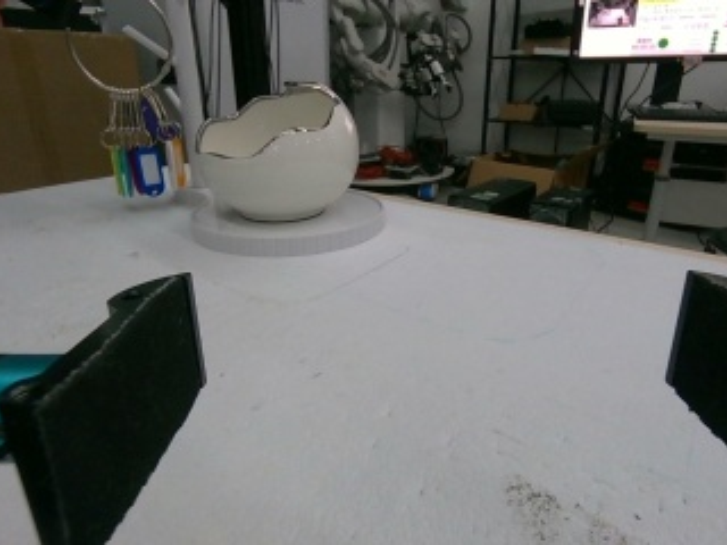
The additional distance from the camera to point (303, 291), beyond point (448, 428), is twelve centimetres.
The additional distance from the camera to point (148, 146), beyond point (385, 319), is nineteen centimetres.
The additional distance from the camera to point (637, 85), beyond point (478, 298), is two hundred forty-two centimetres.
